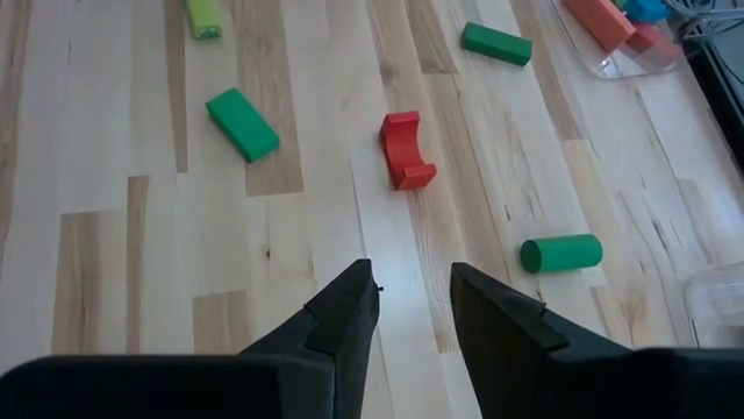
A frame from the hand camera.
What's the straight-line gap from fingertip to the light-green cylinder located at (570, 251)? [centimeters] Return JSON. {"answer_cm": 25.5}
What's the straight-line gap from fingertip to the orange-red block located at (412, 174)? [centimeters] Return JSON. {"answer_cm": 20.5}
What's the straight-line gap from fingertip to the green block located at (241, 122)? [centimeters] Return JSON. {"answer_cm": 25.2}
